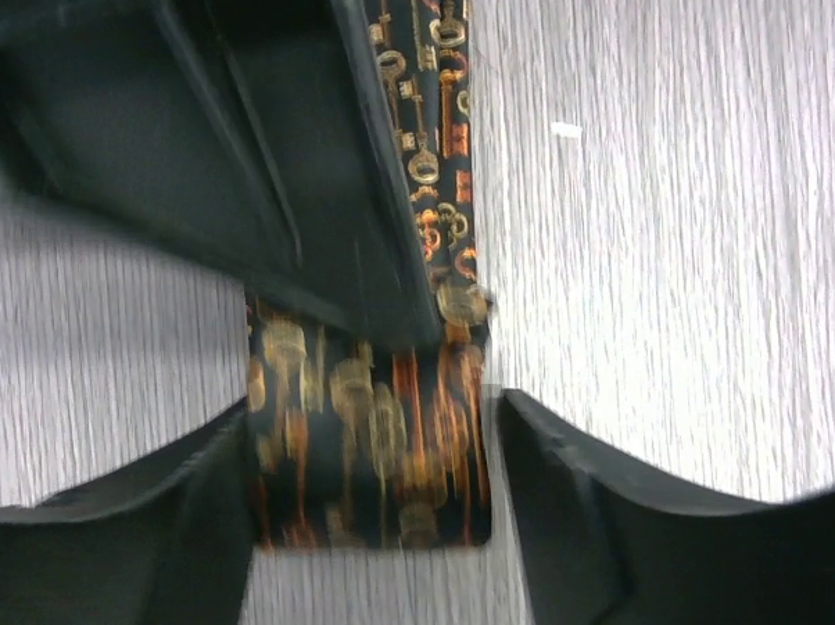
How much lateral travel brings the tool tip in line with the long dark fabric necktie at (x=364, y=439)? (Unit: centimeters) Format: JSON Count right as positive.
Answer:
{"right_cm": -0.6}
